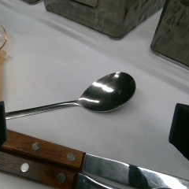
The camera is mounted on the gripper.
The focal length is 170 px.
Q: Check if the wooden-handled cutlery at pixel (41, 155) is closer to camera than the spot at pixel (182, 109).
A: No
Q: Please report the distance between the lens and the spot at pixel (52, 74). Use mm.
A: 183mm
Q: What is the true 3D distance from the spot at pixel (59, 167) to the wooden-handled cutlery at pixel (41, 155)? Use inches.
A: 0.6in
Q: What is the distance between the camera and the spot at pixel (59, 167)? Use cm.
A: 11.6cm
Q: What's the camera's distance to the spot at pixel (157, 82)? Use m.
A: 0.177m
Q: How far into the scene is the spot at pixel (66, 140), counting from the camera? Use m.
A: 0.136m
